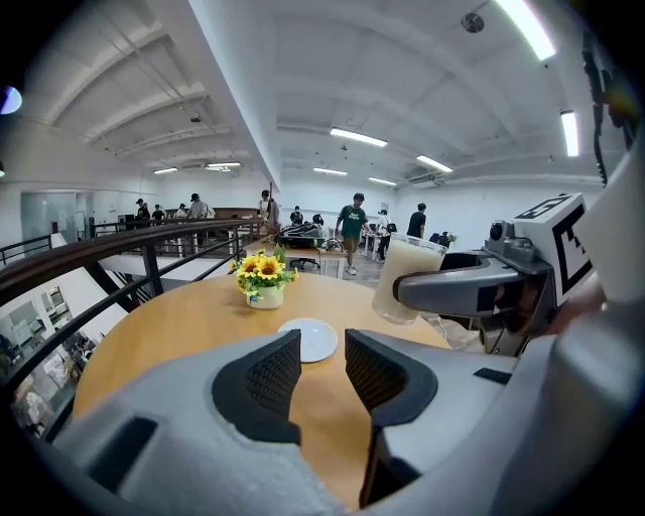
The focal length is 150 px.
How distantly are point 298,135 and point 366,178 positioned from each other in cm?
338.5

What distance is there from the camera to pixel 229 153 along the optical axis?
4.057 metres

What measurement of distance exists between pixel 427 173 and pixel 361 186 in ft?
8.570

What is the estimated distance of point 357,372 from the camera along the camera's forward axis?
9.2cm

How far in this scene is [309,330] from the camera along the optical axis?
38.0 centimetres

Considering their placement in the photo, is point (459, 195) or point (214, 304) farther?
point (459, 195)

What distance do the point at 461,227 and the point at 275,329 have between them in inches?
232.85

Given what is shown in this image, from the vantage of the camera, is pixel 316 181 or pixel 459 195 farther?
pixel 316 181

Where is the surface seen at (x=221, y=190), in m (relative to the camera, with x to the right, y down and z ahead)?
(-3.887, -2.523, 4.932)

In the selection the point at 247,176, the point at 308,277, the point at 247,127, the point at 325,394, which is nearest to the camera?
the point at 325,394

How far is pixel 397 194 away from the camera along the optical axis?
6.234m

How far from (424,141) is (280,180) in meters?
5.039

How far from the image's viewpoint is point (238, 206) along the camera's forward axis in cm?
533.4

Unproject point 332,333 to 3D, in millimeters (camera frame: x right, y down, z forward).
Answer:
(24, 199, 370)

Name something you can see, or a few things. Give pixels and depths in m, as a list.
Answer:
- cup (389,289): 0.128 m
- dish (310,340): 0.345 m

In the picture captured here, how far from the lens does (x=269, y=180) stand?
13.119 ft

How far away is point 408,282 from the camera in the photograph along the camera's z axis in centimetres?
10.7

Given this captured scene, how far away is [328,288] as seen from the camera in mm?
664
